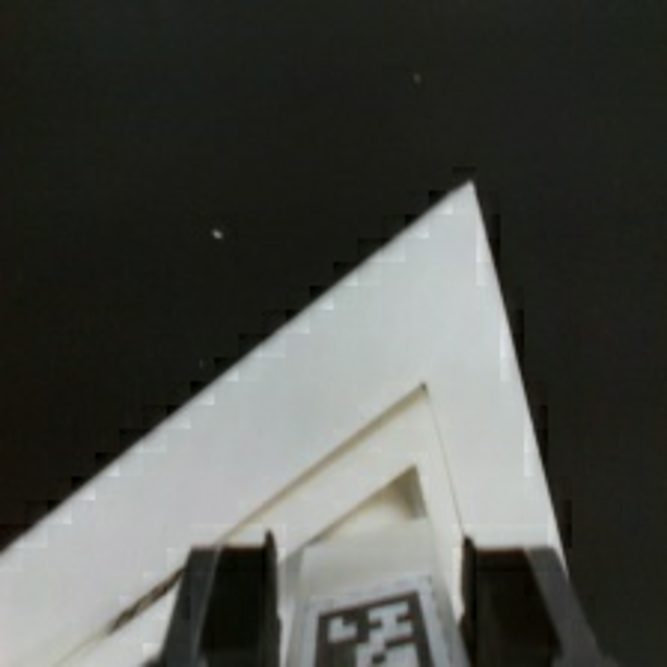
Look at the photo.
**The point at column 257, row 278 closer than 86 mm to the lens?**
no

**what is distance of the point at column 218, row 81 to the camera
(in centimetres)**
14.0 cm

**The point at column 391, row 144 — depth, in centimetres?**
13.8 cm

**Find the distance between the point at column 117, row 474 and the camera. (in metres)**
0.118 m

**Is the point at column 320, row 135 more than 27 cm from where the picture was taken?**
no

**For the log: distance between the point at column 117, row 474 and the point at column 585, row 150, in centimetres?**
13.6 cm

